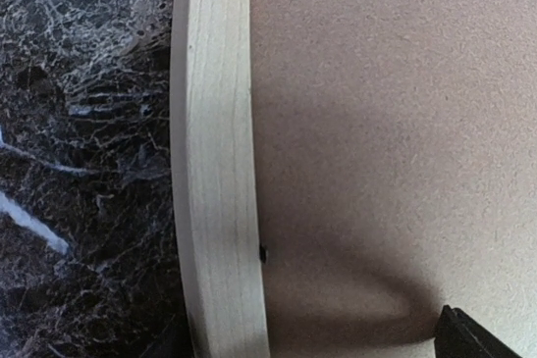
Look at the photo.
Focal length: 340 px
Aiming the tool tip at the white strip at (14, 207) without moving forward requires 87 millimetres to the left and 44 millimetres up.
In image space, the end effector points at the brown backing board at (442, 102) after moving up.
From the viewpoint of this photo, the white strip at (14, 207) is 72 millimetres away.
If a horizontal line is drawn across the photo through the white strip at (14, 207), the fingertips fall below it.
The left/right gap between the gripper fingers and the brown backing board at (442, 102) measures 41 millimetres to the right.
